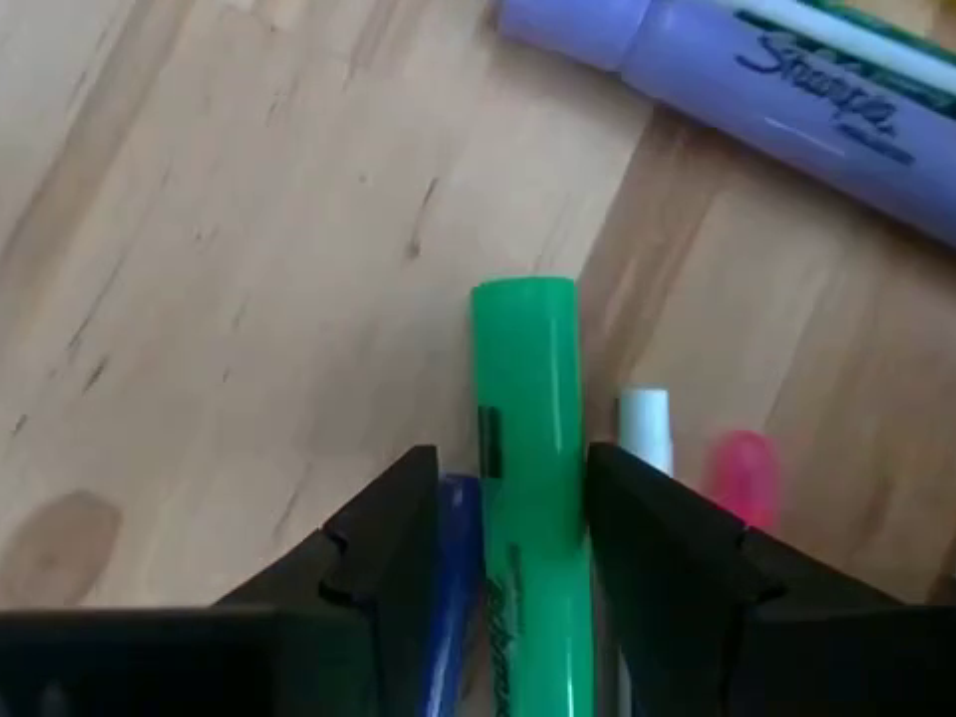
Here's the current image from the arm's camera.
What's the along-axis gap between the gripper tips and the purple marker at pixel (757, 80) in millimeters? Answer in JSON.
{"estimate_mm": 18}
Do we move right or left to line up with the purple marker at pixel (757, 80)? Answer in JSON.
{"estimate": "right"}
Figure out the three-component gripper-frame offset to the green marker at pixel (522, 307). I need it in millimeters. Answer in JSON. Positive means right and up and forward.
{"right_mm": -1, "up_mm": 30, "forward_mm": -5}
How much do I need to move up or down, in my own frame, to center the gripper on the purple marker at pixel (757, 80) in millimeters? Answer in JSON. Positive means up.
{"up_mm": 62}
